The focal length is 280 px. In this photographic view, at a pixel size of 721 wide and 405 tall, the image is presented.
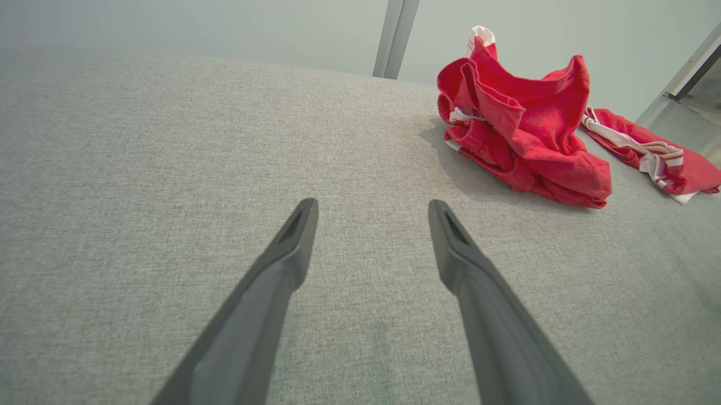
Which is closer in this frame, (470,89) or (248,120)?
(470,89)

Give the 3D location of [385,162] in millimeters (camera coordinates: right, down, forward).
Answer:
(22, -28, 243)

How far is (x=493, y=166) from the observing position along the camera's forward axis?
0.25 m

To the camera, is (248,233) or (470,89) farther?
(470,89)

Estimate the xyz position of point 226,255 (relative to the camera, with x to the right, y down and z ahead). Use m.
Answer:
(-0.078, 0.036, 0.157)

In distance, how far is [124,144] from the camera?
19.8 cm

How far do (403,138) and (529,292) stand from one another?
0.17 metres

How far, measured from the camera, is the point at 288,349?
0.13 m

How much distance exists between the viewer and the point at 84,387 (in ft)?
0.35

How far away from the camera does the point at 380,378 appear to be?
136mm

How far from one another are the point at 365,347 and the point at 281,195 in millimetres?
112

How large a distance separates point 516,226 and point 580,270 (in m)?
0.06

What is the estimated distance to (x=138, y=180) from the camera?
0.18 meters

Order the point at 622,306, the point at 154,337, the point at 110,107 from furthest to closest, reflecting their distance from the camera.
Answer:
the point at 110,107, the point at 622,306, the point at 154,337

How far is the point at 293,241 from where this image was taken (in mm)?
81

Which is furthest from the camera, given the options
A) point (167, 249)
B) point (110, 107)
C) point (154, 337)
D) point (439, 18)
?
point (439, 18)

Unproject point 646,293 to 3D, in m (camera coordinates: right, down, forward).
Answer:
(0.231, 0.081, 0.209)

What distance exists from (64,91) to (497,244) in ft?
1.31

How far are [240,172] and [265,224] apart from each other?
0.05 m

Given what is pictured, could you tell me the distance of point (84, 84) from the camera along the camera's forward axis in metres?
0.25

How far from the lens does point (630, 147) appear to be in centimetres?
37.4

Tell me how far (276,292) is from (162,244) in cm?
12.3
